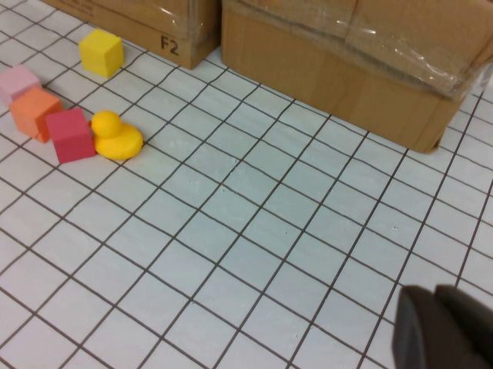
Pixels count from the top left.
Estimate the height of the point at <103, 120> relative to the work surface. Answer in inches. Its height is 1.4 in.
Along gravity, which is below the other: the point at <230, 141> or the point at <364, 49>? The point at <230, 141> is lower.
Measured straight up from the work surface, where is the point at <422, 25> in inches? Its height is 5.9 in.
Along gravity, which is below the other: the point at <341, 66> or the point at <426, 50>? It's the point at <341, 66>.
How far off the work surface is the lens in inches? It's 14.5 in up.
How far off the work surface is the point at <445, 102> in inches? It's 3.2 in up.
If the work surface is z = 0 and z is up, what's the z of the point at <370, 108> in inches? It's 1.4 in up.
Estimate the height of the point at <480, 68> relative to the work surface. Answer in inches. Its height is 5.1 in.
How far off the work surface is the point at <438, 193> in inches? It's 0.0 in up.
